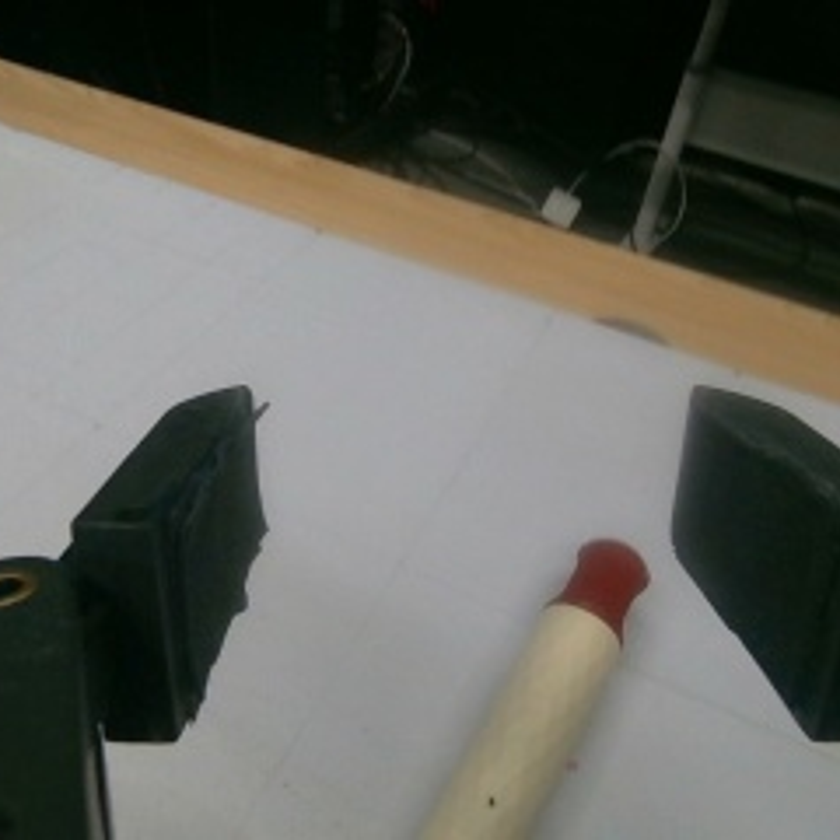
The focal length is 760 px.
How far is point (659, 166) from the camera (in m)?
1.463
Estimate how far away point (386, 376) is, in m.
0.298
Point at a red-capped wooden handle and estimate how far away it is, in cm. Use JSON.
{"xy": [544, 684], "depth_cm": 18.9}
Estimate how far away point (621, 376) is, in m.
0.306
